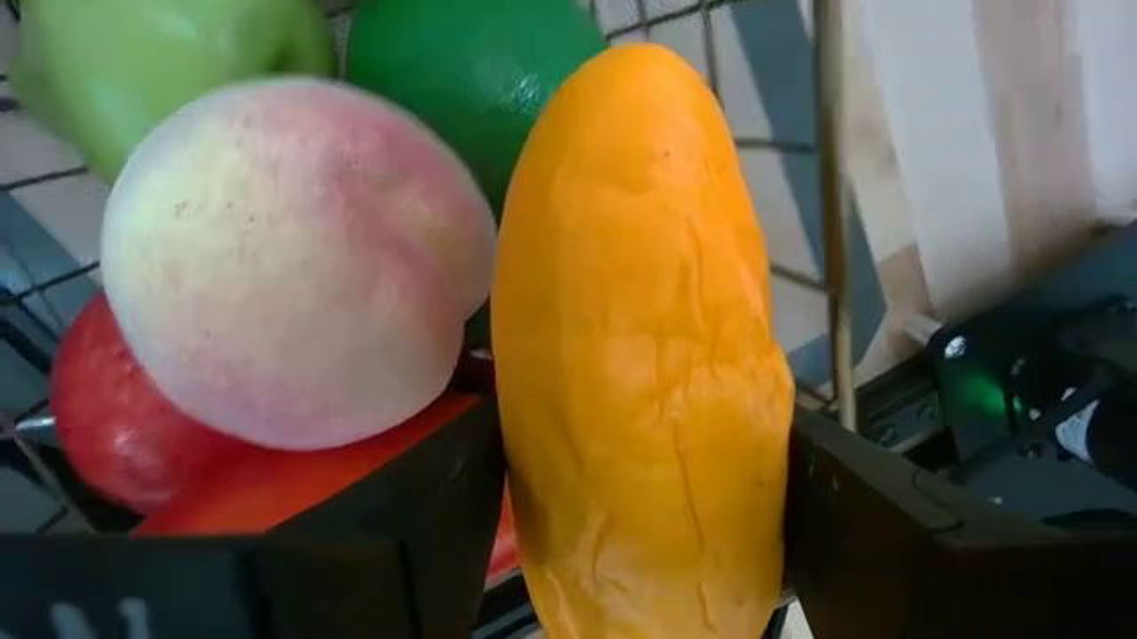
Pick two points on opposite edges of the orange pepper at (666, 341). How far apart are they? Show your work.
Actual span ≈ 4.2 cm
Edges: (492, 341), (775, 341)
Apparent span = 775 - 492 = 283 px
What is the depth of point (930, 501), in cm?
6.5
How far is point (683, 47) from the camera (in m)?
0.213
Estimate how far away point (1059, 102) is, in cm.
25.1
